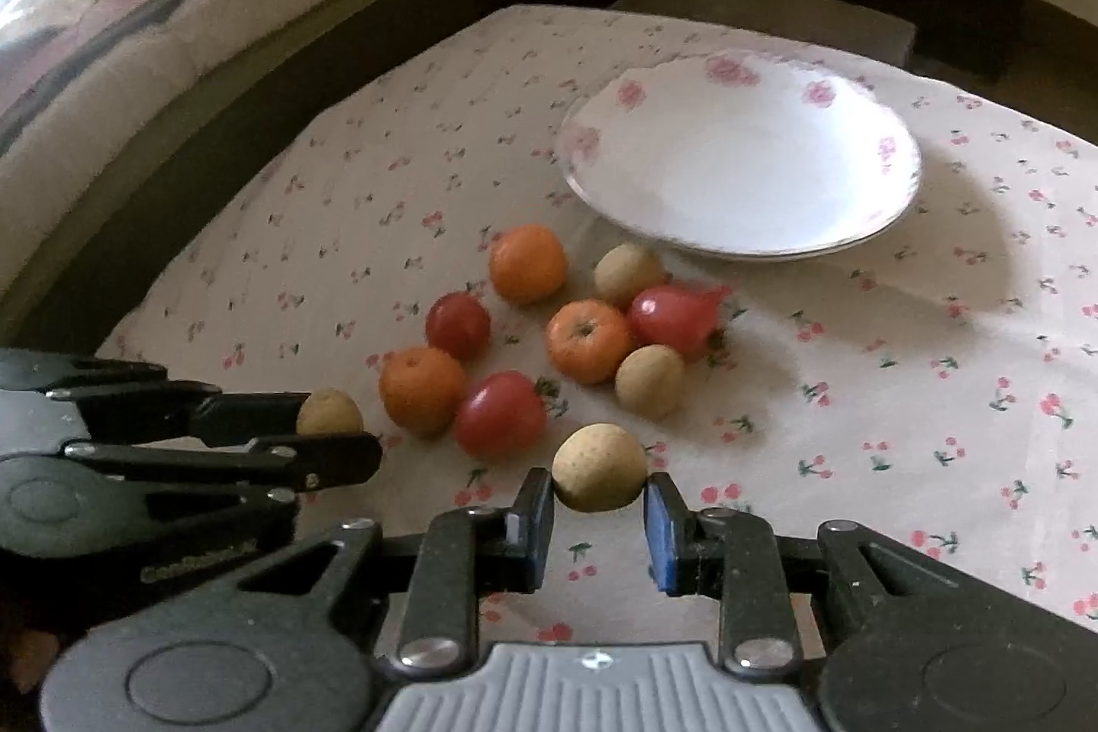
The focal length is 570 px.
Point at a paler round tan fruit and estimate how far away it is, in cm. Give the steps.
Position in the image: (598, 468)
Opposite edges: (588, 426), (611, 511)
Span in pixels = sqrt((611 - 588)^2 + (511 - 426)^2) = 88 px
Real span ≈ 2.2 cm
Depth = focal length * real span / span in pixels = 570 * 2.2 / 88 = 14.2 cm
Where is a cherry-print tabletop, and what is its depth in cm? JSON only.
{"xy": [972, 356], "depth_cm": 21.0}
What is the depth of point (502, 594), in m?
0.184
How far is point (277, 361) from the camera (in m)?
0.255
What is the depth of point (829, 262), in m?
0.247
